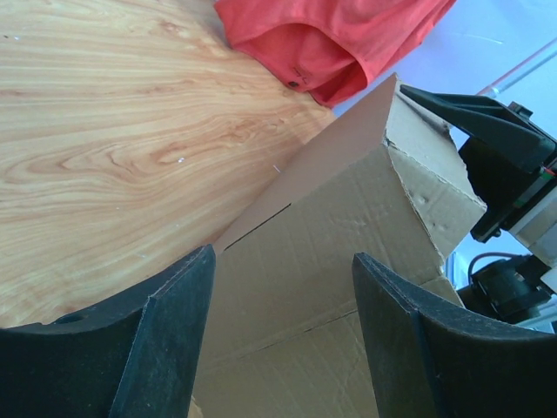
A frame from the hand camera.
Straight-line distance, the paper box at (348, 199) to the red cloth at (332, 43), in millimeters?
roughly 540 mm

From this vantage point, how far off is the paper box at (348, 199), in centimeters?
It's 15.5 cm away.

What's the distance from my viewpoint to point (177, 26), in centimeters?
Approximately 49.2 cm.

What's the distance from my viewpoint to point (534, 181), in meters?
I'd say 0.212 m.

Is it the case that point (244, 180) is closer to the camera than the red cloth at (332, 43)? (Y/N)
Y

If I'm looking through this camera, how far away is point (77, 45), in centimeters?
It's about 32.6 cm away.

